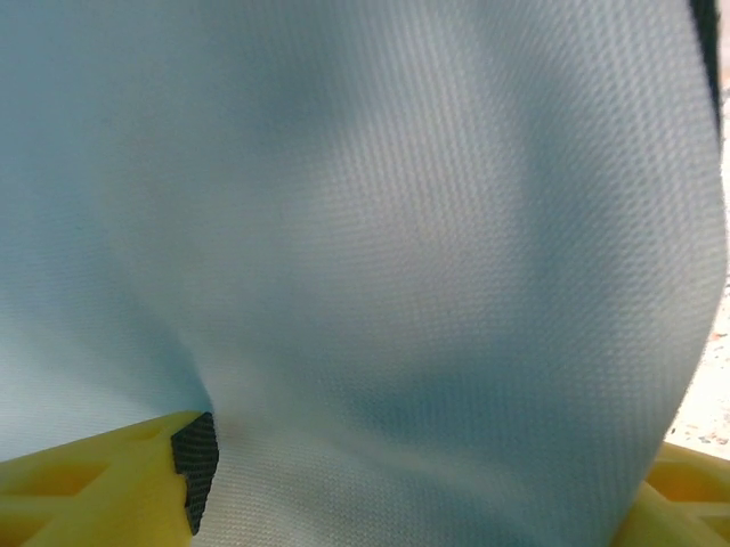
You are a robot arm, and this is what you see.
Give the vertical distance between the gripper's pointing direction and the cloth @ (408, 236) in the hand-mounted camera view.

up: 4.9 centimeters

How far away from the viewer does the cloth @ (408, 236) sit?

around 6.3 centimeters

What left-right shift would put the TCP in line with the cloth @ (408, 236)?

right: 0.5 centimeters

